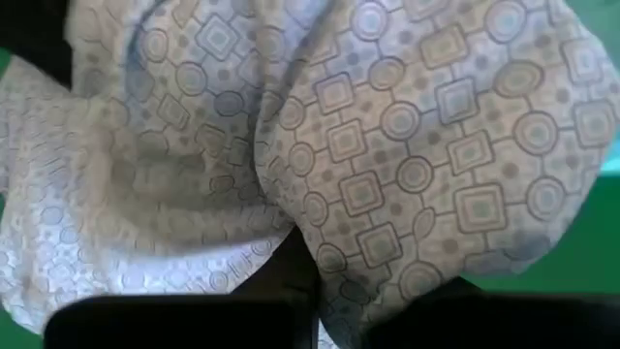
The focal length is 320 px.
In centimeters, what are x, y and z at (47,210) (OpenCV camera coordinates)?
(-12.2, 1.6, 14.5)

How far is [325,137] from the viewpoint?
0.262ft

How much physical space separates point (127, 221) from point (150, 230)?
0.012 m

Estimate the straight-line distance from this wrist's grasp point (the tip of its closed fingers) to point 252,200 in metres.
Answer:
0.040

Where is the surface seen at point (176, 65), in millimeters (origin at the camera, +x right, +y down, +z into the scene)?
(-48, -40, 112)

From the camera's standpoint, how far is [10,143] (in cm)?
15.4

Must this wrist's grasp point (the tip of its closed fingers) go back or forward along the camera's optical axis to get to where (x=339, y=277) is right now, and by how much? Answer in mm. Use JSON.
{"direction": "back", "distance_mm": 33}

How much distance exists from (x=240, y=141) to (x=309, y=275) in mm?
74

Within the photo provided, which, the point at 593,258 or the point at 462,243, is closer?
the point at 462,243

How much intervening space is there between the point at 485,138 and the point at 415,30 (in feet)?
0.098

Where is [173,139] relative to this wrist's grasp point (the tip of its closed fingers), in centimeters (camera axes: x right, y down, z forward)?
(-6.6, -3.3, 1.9)

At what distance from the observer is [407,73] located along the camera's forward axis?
7.4cm

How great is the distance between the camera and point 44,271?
0.458 feet

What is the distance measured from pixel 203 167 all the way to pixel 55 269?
0.279ft

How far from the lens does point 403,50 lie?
0.075 metres

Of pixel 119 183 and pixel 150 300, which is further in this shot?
pixel 119 183

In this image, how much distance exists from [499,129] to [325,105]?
0.131 feet

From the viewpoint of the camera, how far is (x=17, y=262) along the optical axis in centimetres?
14.2

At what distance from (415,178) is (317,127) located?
0.090 feet

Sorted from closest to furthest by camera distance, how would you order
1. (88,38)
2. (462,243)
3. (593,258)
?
(462,243) → (88,38) → (593,258)

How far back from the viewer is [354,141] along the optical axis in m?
0.076

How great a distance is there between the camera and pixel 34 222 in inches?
5.67

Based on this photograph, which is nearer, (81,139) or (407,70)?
(407,70)

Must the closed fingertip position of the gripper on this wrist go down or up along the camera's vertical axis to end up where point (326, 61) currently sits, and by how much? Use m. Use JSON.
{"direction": "up", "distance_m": 0.048}

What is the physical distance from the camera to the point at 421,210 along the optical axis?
0.069 metres

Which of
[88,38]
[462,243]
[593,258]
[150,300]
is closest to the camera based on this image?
[150,300]

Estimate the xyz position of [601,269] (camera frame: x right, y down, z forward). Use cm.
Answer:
(18.0, 5.8, 19.3)
